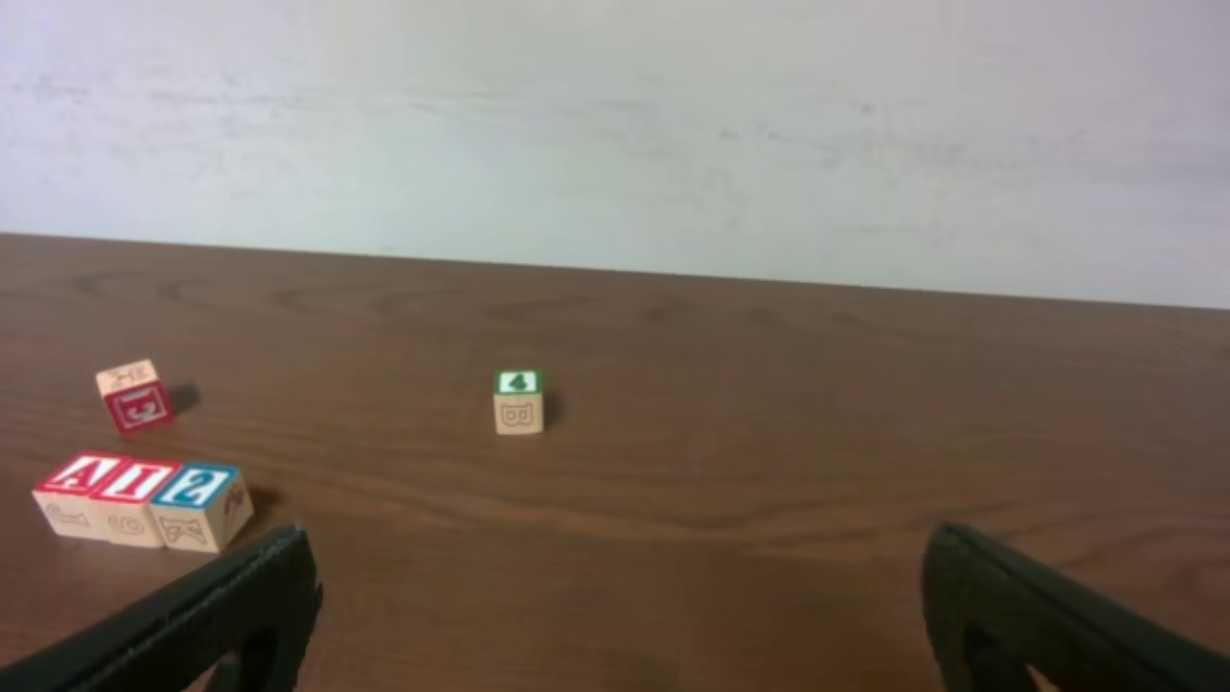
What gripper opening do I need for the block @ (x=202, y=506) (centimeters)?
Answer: About 4.7 centimeters, judging by the image.
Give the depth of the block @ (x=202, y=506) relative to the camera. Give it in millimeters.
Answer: Roughly 290 millimeters.
